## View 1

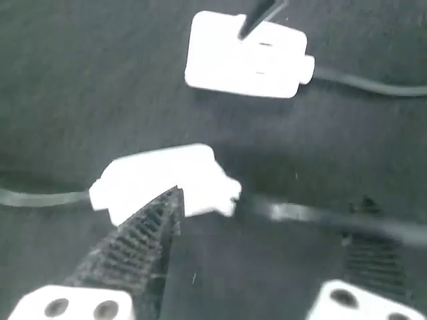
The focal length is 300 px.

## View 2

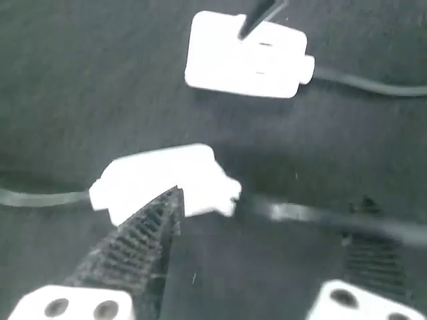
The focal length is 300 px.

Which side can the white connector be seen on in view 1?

Left.

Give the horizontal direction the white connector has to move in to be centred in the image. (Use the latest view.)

Right.

